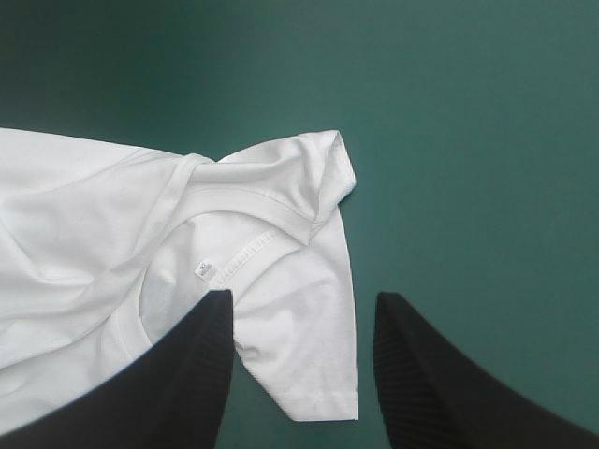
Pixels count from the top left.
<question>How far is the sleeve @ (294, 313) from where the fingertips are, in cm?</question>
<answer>26.8 centimetres.</answer>
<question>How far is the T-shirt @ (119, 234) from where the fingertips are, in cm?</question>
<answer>32.5 centimetres.</answer>
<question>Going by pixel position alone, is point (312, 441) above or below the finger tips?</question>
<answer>Below.</answer>
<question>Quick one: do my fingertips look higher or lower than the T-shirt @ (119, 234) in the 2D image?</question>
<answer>Lower.</answer>
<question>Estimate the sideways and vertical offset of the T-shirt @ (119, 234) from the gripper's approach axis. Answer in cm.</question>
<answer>Left: 15.8 centimetres, down: 9.6 centimetres.</answer>
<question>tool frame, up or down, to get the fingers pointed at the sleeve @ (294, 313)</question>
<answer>Down.</answer>
